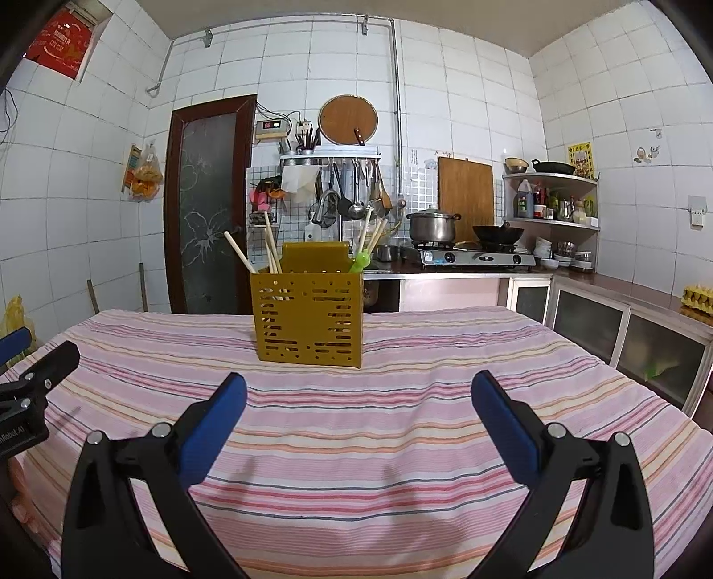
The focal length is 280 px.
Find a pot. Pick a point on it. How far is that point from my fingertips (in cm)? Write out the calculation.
Where the fingertips would meet: at (359, 368), depth ≈ 12.9 cm
Pot: at (432, 225), depth ≈ 129.1 cm
Forward = object depth − fingertip depth = 129.1 − 12.9 = 116.2 cm
Right of the fingertips ≈ 36.4 cm
Down from the fingertips ≈ -36.8 cm
Straight-line distance = √(forward² + right² + down²) = √(116.2² + 36.4² + (-36.8)²) = 127.2 cm
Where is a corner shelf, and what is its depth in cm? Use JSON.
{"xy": [552, 201], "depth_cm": 152.9}
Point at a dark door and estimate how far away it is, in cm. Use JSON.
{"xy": [205, 209], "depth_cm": 152.6}
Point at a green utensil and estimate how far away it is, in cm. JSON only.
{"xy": [360, 262], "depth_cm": 33.9}
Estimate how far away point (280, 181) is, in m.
1.415
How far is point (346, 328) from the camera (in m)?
0.360
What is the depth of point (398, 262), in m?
1.450
